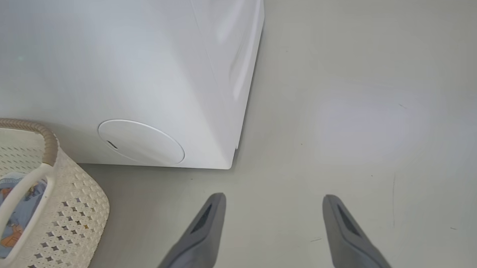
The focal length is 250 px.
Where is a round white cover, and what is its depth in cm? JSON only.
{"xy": [141, 142], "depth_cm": 31.2}
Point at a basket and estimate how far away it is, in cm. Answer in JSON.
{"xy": [61, 216], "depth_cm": 27.2}
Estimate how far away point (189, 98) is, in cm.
23.4
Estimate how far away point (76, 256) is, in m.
0.296
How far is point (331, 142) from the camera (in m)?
0.396
